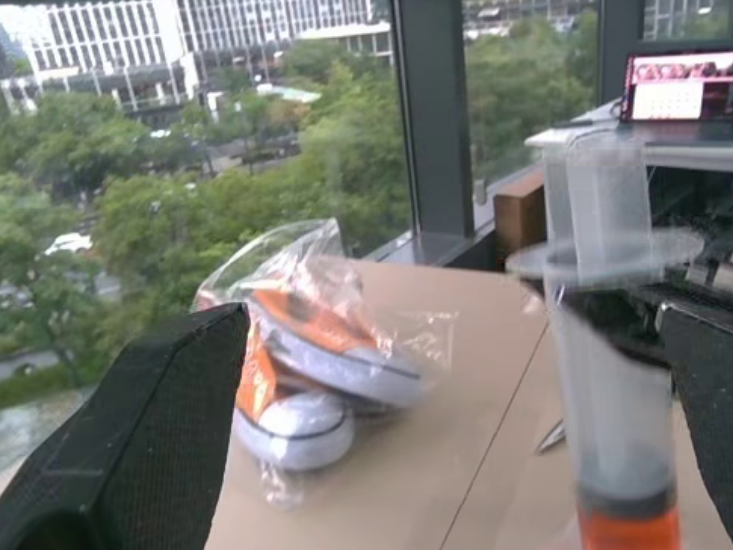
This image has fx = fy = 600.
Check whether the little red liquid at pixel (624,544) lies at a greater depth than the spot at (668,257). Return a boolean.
True
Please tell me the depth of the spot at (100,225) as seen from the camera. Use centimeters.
Roughly 111.5 centimeters from the viewpoint.
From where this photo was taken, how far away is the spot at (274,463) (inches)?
Looks like 18.0 inches.
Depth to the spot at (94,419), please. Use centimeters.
Approximately 6.7 centimeters.
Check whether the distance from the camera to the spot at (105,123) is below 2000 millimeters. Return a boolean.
True
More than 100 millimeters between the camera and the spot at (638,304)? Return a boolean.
True
